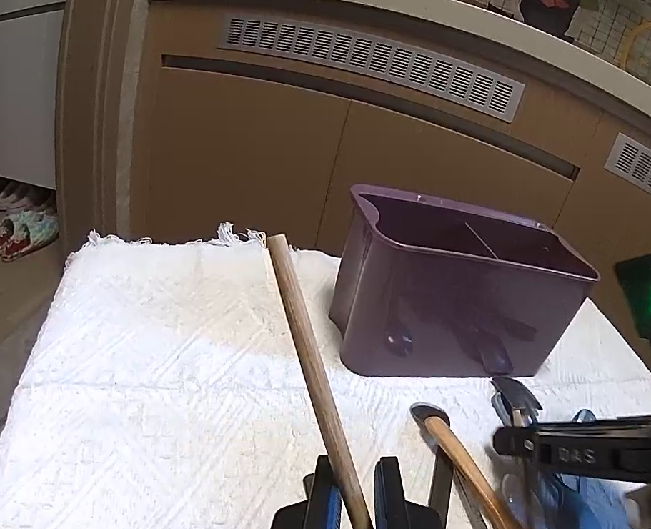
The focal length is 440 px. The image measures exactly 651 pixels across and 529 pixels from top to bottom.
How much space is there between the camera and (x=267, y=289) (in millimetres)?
363

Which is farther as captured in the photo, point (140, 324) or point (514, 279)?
point (140, 324)

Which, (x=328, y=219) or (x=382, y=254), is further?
(x=328, y=219)

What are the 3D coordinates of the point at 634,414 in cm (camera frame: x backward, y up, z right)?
(-32.3, -12.8, 29.2)

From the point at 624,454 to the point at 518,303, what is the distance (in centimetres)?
15.8

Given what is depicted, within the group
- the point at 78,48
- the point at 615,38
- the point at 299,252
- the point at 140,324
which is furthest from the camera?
the point at 615,38

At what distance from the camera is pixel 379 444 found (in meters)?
0.248

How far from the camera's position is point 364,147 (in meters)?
0.833

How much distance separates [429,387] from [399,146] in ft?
1.980

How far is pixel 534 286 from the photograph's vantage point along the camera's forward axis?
0.914 feet

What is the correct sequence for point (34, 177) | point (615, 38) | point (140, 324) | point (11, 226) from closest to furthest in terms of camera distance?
point (140, 324)
point (615, 38)
point (11, 226)
point (34, 177)

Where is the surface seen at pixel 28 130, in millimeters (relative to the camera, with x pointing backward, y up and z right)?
(-1263, 534, -1045)

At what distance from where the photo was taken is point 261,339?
0.310 metres

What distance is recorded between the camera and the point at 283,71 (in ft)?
2.676

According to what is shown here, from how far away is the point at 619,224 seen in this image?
2.360ft

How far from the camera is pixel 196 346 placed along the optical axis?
29.0 centimetres

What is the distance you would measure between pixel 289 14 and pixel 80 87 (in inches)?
18.25

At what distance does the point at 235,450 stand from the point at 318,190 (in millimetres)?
724

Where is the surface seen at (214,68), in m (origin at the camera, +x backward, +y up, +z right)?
(-0.851, 0.421, -0.236)

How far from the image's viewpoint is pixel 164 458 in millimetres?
210

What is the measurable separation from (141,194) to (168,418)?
931mm

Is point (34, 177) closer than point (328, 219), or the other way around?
point (328, 219)

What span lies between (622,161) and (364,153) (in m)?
0.494
